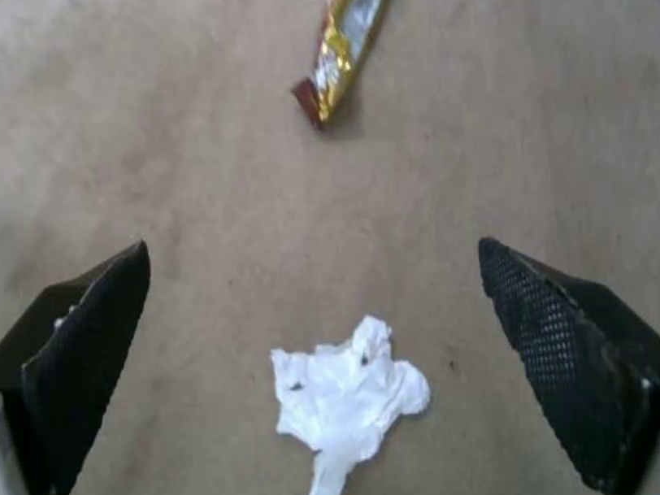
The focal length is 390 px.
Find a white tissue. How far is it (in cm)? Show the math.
Pixel: (345, 395)
Opposite edges: (284, 434), (428, 383)
Apparent size = sqrt((428 - 284)**2 + (434 - 383)**2) = 153 px
True size ~ 9.9 cm
Depth = focal length * true size / apparent size = 390 * 9.9 / 153 = 25.2 cm
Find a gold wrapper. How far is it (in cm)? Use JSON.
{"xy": [345, 37], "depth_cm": 35.5}
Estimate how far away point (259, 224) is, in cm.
32.7
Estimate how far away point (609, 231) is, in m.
0.298
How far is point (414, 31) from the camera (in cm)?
39.2
